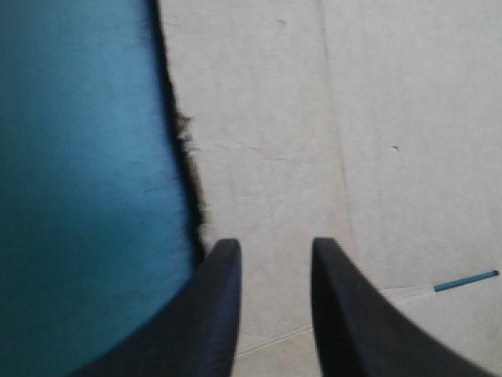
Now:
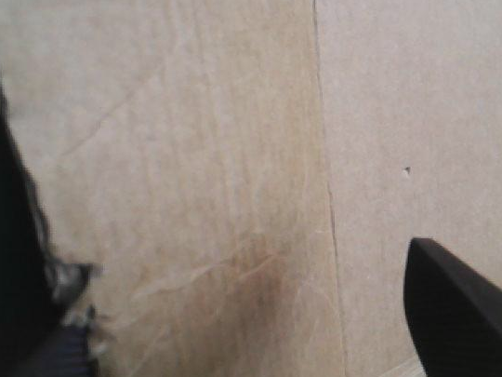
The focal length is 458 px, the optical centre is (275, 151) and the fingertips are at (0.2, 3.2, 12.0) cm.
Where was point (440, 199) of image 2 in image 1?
[424, 173]
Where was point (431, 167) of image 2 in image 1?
[414, 150]
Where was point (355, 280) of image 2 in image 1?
[360, 210]
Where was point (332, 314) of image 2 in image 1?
[344, 225]
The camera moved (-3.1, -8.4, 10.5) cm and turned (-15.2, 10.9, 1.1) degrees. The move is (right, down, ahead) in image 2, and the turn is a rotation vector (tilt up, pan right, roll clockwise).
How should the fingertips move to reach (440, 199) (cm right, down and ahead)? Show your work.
Same point in image 1: (424, 173)
Lens distortion: small
With the camera's turn undone = (424, 173) rotated by (15.2, -10.9, -1.1) degrees = (333, 49)
Parallax in y = 49 - 199 = -150 px
Pixels from centre = 49 - 151 = -102 px
Depth = (focal length * move down - pixels from centre * move ahead) / parallax = (458 * (-8.4) - (-102) * 10.5) / (-150) = (-3847.2 - (-1071)) / (-150) = -2776.2 / (-150) = 18.5 cm
Right of the camera = (x - centre x) * depth / focal length = (440 - 275) * 18.5 / 458 = 6.7 cm
Down from the camera = (y - centre y) * depth / focal length = (199 - 151) * 18.5 / 458 = 1.9 cm
Offset = (right, down, depth) - fingertips = (6.7, 1.9, 18.5) - (0.2, 3.2, 12.0) = (6.5, -1.3, 6.5) cm
Between the fingers? no
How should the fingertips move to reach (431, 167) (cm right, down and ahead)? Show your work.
Same point in image 1: (414, 150)
Lens distortion: small
With the camera's turn undone = (414, 150) rotated by (15.2, -10.9, -1.1) degrees = (325, 26)
Parallax in y = 26 - 167 = -141 px
Pixels from centre = 26 - 151 = -125 px
Depth = (focal length * move down - pixels from centre * move ahead) / parallax = (458 * (-8.4) - (-125) * 10.5) / (-141) = (-3847.2 - (-1312.5)) / (-141) = -2534.7 / (-141) = 18.0 cm
Right of the camera = (x - centre x) * depth / focal length = (431 - 275) * 18.0 / 458 = 6.1 cm
Down from the camera = (y - centre y) * depth / focal length = (167 - 151) * 18.0 / 458 = 0.6 cm
Offset = (right, down, depth) - fingertips = (6.1, 0.6, 18.0) - (0.2, 3.2, 12.0) = (5.9, -2.6, 6.0) cm
Between the fingers? no
